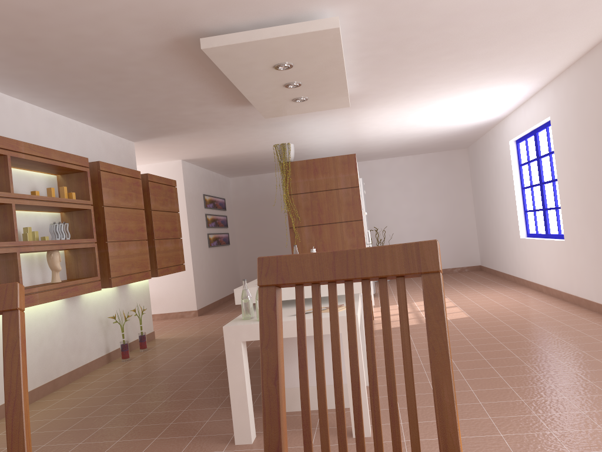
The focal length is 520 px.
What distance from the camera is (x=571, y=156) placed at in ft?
18.0

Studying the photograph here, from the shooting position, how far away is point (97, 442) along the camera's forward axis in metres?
3.10

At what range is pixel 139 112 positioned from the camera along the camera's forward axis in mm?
5241

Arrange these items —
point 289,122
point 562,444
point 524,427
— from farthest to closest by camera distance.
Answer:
point 289,122, point 524,427, point 562,444

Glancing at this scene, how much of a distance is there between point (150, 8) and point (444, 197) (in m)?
8.61

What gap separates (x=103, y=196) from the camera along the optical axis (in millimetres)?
4922

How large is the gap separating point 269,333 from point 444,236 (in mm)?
10216

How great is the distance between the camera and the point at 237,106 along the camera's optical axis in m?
5.41

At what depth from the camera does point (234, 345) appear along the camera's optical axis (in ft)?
9.32

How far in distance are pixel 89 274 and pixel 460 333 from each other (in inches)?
137

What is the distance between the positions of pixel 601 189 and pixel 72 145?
511cm

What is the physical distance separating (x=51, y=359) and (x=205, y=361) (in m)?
1.33

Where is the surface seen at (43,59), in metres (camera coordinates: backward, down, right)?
(-3.61, -1.15, -1.78)

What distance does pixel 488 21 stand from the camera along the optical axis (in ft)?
12.5

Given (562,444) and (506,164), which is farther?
(506,164)

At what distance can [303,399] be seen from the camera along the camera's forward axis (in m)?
0.92

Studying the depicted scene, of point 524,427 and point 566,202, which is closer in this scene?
point 524,427

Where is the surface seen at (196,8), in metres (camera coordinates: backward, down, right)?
(-3.09, -1.29, -0.62)

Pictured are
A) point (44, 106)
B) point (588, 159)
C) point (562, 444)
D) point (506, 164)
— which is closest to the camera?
point (562, 444)

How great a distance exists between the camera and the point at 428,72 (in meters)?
4.94

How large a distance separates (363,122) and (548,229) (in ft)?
9.10

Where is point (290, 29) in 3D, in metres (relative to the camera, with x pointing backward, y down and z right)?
(-3.29, -1.24, -0.07)

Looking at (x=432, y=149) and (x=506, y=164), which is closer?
(x=506, y=164)
